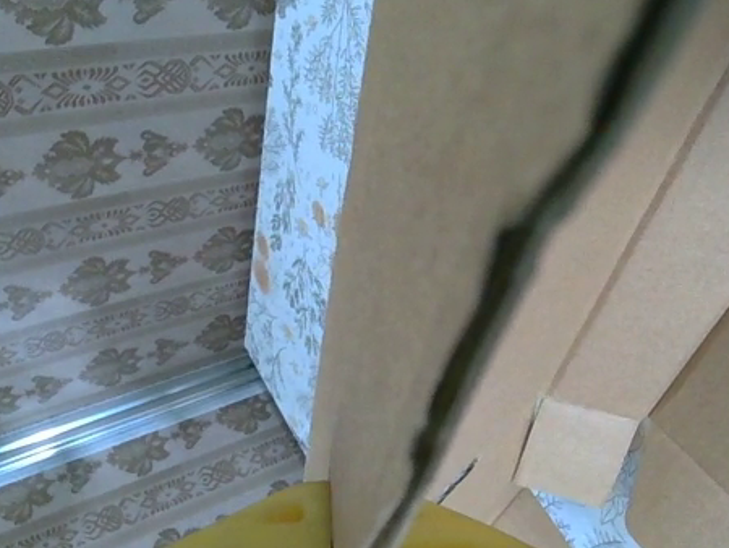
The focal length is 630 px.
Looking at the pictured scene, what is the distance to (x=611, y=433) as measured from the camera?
283 mm

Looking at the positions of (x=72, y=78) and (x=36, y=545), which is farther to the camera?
(x=36, y=545)

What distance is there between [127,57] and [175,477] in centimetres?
47.9

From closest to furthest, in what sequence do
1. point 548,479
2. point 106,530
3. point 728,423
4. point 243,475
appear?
point 728,423, point 548,479, point 106,530, point 243,475

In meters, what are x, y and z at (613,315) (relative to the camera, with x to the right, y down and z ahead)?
(0.097, 0.016, 0.253)

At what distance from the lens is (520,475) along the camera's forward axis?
32.8 centimetres

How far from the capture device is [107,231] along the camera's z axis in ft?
1.879

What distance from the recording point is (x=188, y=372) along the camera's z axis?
78.9 cm

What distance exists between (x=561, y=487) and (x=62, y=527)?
572 mm

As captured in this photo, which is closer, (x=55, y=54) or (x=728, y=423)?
(x=728, y=423)

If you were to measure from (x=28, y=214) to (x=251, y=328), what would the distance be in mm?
292

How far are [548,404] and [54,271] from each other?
0.471 meters

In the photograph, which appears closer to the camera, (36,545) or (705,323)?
(705,323)

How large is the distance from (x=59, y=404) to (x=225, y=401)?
200mm

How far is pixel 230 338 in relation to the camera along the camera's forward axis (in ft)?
2.596

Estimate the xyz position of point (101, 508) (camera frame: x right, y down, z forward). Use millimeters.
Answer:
(-293, 260, 684)

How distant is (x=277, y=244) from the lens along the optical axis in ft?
1.979

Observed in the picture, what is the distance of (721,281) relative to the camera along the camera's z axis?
223 mm

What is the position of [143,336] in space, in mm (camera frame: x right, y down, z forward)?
(-250, 70, 700)

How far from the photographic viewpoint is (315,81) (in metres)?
0.465

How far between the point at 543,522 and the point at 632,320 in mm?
163

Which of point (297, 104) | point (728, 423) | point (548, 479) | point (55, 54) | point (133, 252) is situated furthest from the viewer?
point (133, 252)

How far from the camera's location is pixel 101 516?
0.679 metres
